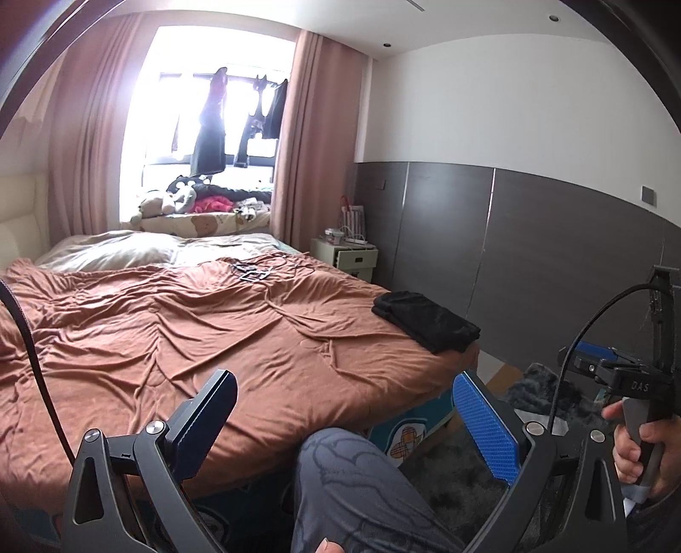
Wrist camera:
Compute the depth of the black pants located at 426,320 in camera coordinates. ~2.5 ft
Compute the depth of the rust-brown cover located at 204,340 in camera coordinates. ~2.0 ft
Compute the depth of the spot at pixel 444,155 in camera coordinates. ~5.0 ft
Compute the depth of the spot at pixel 340,83 in camera coordinates. ~5.7 ft
Compute the depth of the spot at pixel 341,143 in camera coordinates. ~6.5 ft
Compute the depth of the spot at pixel 508,255 in camera coordinates. ~4.3 ft
Verify: the spot at pixel 442,385 has smaller depth from the camera than the spot at pixel 221,195. Yep
Give the depth of the spot at pixel 512,312 relative to the camera. ~4.4 ft
